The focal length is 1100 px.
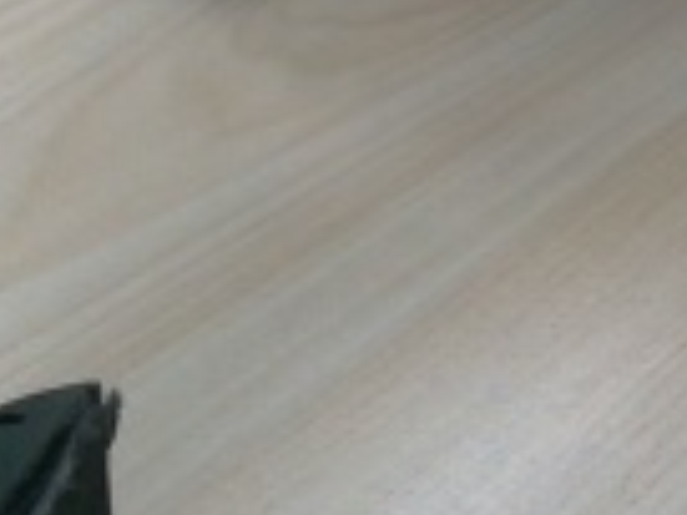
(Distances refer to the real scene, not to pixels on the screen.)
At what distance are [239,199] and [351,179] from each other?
0.062 feet

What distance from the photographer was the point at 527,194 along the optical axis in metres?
0.18

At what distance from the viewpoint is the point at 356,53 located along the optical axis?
208 millimetres

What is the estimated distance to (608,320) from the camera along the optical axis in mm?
166

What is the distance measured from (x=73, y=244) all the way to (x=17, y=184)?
0.02 metres

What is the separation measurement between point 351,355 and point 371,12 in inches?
3.09

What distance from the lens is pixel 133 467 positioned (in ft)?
0.51

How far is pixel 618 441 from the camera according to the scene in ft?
0.50

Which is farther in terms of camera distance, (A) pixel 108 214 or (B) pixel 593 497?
(A) pixel 108 214

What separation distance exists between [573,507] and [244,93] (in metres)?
0.10

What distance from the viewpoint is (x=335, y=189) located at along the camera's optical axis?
187 mm

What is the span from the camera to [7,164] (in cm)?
19.5

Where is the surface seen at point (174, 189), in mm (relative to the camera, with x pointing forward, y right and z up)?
(190, -29, 11)

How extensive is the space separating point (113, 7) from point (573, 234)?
103 mm

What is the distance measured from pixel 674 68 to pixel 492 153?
0.127ft

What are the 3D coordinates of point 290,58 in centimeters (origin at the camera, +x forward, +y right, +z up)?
(20.8, -1.0, 3.6)

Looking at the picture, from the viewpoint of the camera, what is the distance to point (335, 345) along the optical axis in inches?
6.57

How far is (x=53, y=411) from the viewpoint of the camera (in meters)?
0.09

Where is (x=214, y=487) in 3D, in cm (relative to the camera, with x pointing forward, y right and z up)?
(15.2, -1.8, -3.2)
